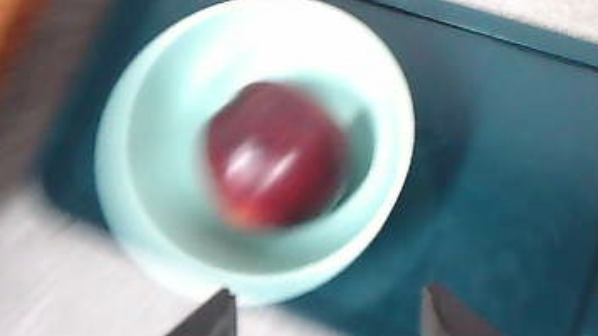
Query: If you want to line up with the dark tray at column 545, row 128, is it a left or a right move?
Result: right
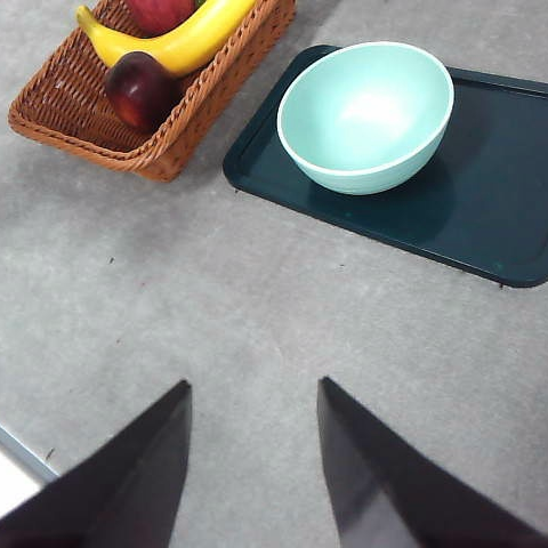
Query: If you want to line up with the teal bowl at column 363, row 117, is it a left or a right move?
Result: right
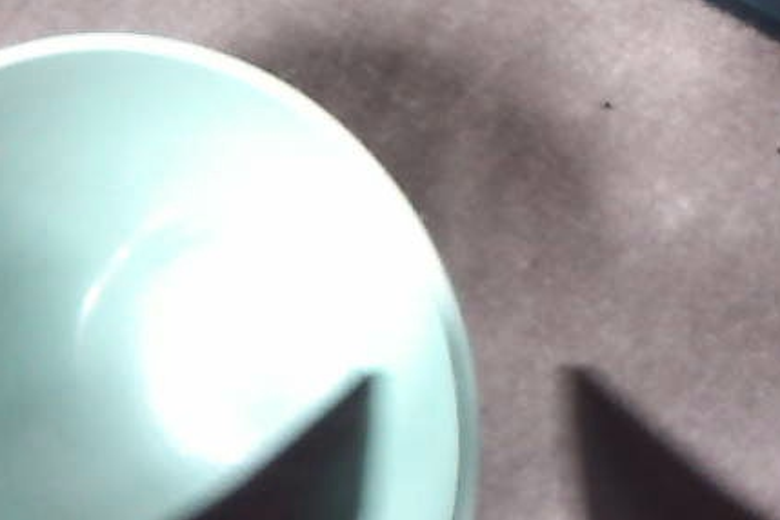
Query: If you want to line up with the teal bowl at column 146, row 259, is it a left or a right move?
Result: left
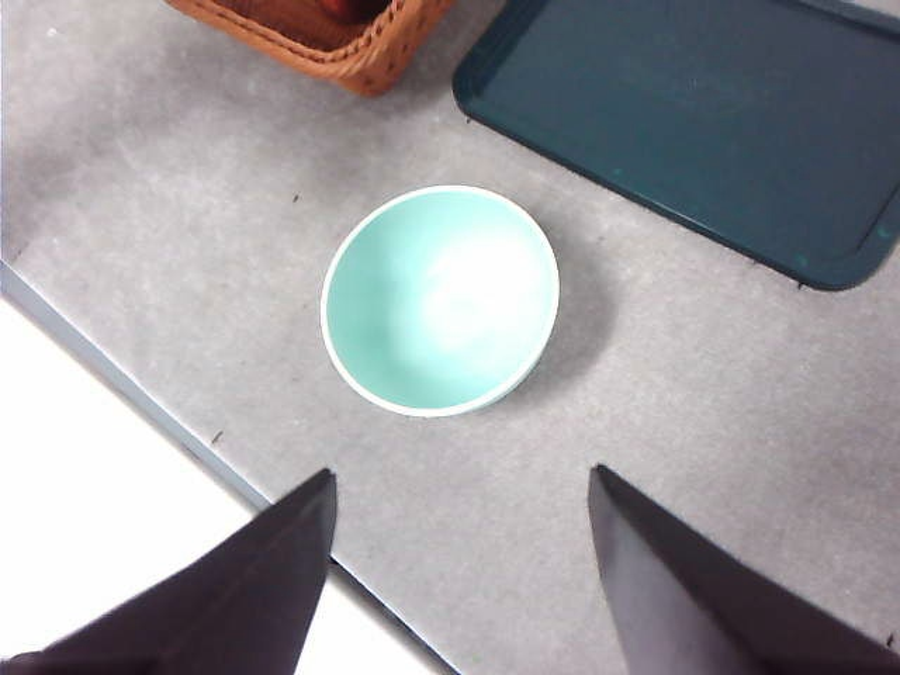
Query: If you want to line up with the teal bowl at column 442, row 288, is it a left or a right move?
Result: left
